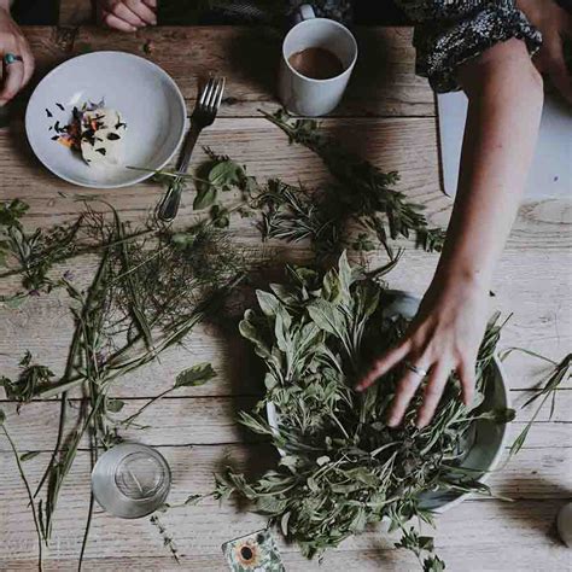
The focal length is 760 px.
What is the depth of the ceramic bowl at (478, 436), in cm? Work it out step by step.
Endpoints: (267, 411), (509, 402)
True span ≈ 29.9 cm
Apparent span = √((509 - 267)² + (411 - 402)²) = 242 px
Distance = focal length · true span / apparent span = 760 · 29.9 / 242 = 93.9 cm
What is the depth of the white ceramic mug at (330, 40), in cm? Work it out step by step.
Endpoints: (309, 4), (309, 117)
True span ≈ 15.2 cm
Apparent span = 117 - 4 = 113 px
Distance = focal length · true span / apparent span = 760 · 15.2 / 113 = 102.2 cm
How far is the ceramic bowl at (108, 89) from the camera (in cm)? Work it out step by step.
Endpoints: (25, 119), (186, 119)
True span ≈ 22.7 cm
Apparent span = 186 - 25 = 161 px
Distance = focal length · true span / apparent span = 760 · 22.7 / 161 = 107.2 cm
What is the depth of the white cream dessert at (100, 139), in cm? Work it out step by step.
Endpoints: (103, 106), (103, 164)
True span ≈ 7.9 cm
Apparent span = 164 - 106 = 58 px
Distance = focal length · true span / apparent span = 760 · 7.9 / 58 = 103.5 cm
